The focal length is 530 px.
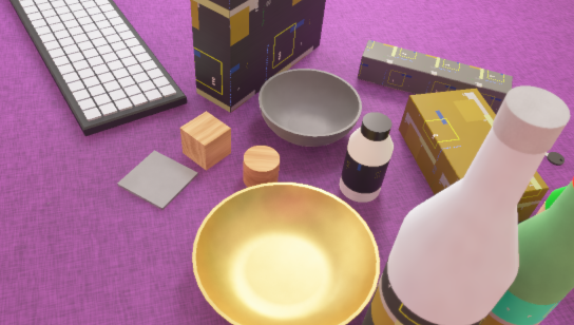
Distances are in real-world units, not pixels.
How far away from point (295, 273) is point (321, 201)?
0.273 ft

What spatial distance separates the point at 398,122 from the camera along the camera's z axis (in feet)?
2.27

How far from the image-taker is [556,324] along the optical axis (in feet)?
1.66

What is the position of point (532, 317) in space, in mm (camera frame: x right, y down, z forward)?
(190, 120, 401)

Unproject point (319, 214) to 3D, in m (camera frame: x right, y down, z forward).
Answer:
(0.034, 0.055, 0.555)

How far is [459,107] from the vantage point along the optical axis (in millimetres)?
633

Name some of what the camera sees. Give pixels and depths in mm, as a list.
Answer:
- bottle (367, 158): 545 mm
- tile (157, 179): 589 mm
- box (429, 74): 707 mm

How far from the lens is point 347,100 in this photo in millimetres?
671

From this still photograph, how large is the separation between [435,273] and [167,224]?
32.5cm

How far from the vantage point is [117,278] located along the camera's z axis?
1.660 ft

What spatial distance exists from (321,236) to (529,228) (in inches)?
8.78

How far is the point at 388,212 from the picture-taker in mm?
587

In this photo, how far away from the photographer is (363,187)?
57.6 cm

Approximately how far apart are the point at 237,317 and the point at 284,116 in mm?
291

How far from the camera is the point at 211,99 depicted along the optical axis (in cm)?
68.9
